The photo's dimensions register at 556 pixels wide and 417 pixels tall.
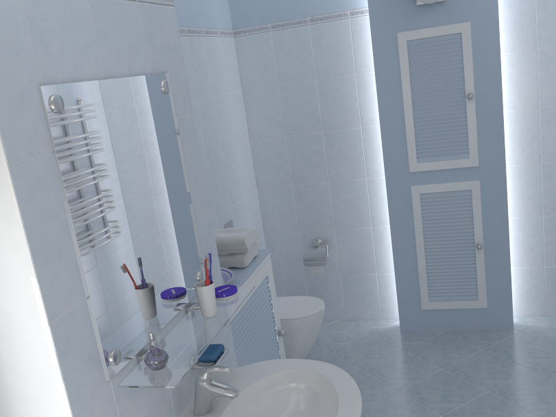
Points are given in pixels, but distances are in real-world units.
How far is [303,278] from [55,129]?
10.2 feet

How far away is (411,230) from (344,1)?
57.5 inches

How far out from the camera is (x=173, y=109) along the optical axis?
186 cm

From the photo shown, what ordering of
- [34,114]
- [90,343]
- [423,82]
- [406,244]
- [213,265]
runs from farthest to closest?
[406,244] → [423,82] → [213,265] → [90,343] → [34,114]

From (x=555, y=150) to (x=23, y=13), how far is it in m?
3.23

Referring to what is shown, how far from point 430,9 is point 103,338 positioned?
110 inches

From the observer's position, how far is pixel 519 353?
11.4 ft

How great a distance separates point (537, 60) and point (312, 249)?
5.98ft

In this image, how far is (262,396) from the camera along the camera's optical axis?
6.23ft

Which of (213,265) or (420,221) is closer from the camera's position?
(213,265)

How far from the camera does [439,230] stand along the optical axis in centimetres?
374

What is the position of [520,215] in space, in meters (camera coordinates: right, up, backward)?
(1.51, -0.05, -3.78)

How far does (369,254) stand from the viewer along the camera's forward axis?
13.4ft

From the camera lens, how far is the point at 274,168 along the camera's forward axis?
4124mm

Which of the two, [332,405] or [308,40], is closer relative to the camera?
[332,405]

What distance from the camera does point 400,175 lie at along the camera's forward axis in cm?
372

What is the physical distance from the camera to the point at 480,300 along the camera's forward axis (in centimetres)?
377

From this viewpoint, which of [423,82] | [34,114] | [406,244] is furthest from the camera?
[406,244]

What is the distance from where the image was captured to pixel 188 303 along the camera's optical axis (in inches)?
73.3

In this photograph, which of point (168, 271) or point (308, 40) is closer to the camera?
point (168, 271)

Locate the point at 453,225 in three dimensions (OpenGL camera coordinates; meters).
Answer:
(1.07, -0.10, -3.71)

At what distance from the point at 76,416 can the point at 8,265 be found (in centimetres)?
36

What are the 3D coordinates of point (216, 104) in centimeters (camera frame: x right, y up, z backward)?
(-36, 61, -359)
